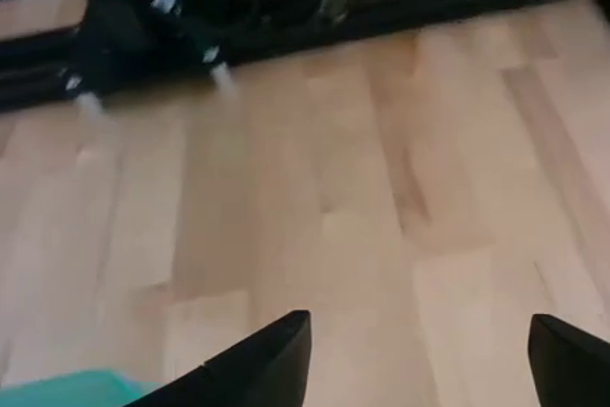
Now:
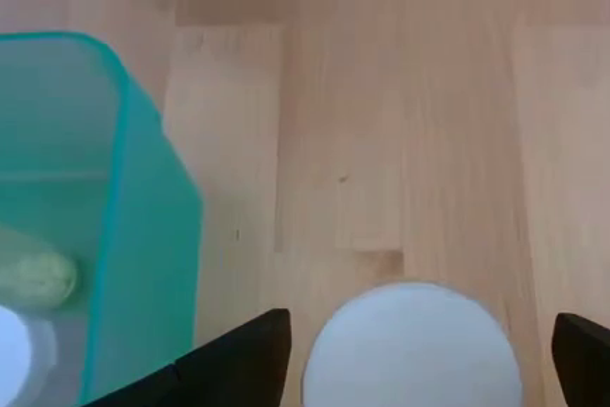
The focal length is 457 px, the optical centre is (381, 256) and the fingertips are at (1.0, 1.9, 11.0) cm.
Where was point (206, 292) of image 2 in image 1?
out of view
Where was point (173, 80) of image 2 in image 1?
[170, 344]
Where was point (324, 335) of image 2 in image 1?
out of view
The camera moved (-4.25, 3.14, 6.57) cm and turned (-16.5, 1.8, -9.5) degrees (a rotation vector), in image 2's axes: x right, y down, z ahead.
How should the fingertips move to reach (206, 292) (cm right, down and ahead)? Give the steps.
Match in image 1: out of view, so can't triangulate
Depth ≈ 17.3 cm
Right of the camera = (x − centre x) × depth / focal length = (206 − 381) × 17.3 / 457 = -6.6 cm
Down from the camera = (y − centre y) × depth / focal length = (292 − 256) × 17.3 / 457 = 1.4 cm
Offset = (right, down, depth) − fingertips = (-6.6, 1.4, 17.3) − (1.0, 1.9, 11.0) = (-7.6, -0.5, 6.3) cm
Is that point where the fingertips would close? no
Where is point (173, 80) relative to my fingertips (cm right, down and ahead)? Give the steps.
Match in image 1: (170, 344)
Lens distortion: small
With the camera's turn undone = (170, 344) rotated by (16.5, -1.8, 9.5) degrees = (152, 174)
Parallax in y = 174 − 80 = 94 px
Pixels from centre = 174 − 256 = -82 px
Depth = (focal length × move down − pixels from centre × move ahead) / parallax = (457 × 3.14 − (-82) × 6.57) / 94 = (1434.98 − (-538.74)) / 94 = 1973.72 / 94 = 21.0 cm
Right of the camera = (x − centre x) × depth / focal length = (173 − 381) × 21.0 / 457 = -9.6 cm
Down from the camera = (y − centre y) × depth / focal length = (80 − 256) × 21.0 / 457 = -8.1 cm
Offset = (right, down, depth) − fingertips = (-9.6, -8.1, 21.0) − (1.0, 1.9, 11.0) = (-10.6, -10.0, 10.0) cm
Is that point where the fingertips would close? no
